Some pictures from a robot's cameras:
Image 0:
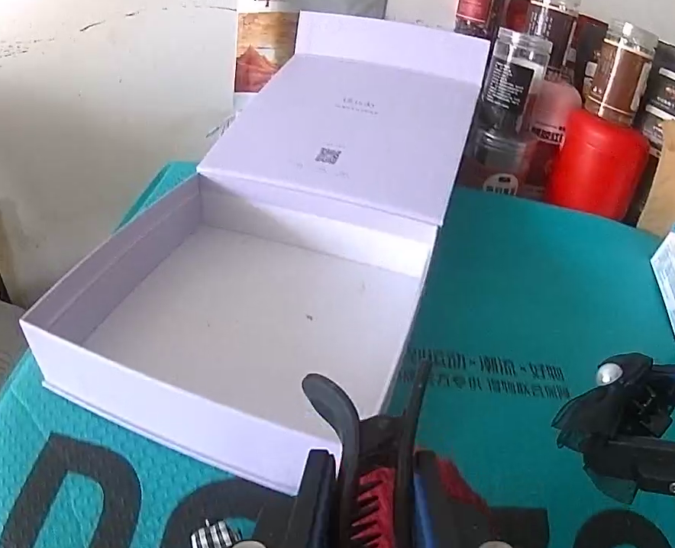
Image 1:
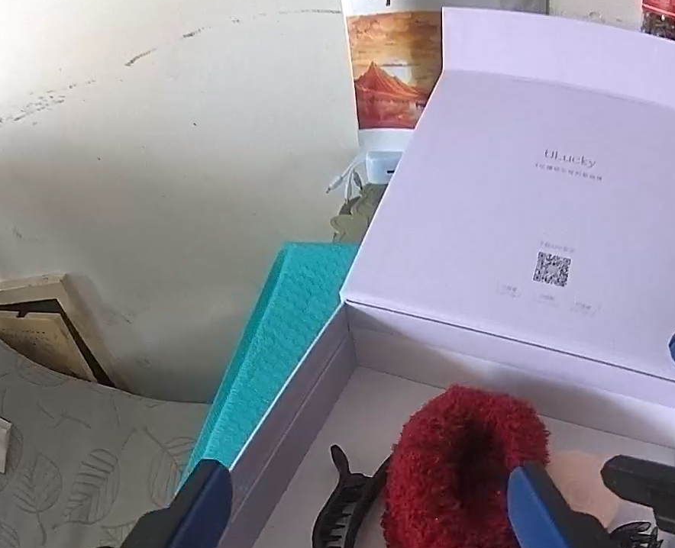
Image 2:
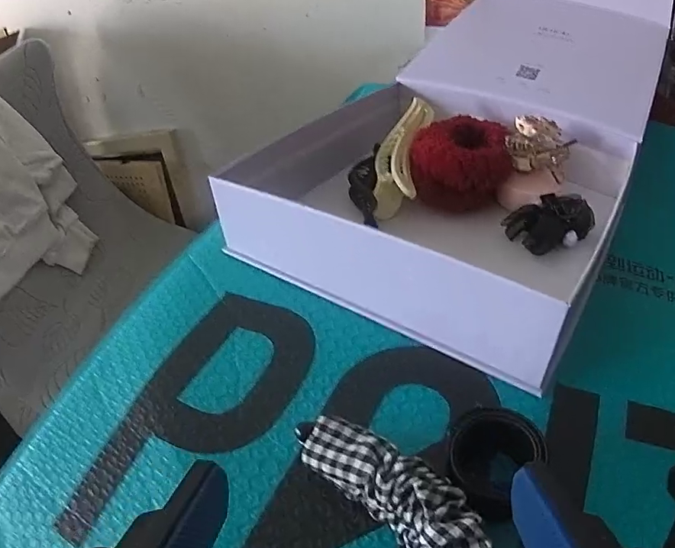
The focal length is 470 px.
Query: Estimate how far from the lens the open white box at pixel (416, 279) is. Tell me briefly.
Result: The camera is 226 mm from the open white box at pixel (416, 279).
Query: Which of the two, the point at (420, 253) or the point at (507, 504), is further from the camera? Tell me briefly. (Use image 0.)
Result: Farther: the point at (420, 253)
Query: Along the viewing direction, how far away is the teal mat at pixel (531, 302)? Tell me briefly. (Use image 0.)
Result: Its depth is about 389 mm.
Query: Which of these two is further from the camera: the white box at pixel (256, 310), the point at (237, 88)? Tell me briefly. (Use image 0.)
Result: the point at (237, 88)
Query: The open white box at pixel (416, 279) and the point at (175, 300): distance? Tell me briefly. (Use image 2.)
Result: Around 159 mm, point to point.
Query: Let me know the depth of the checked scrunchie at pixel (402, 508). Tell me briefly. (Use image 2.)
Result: Roughly 158 mm from the viewpoint.
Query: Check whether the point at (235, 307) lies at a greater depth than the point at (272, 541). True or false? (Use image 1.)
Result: True.
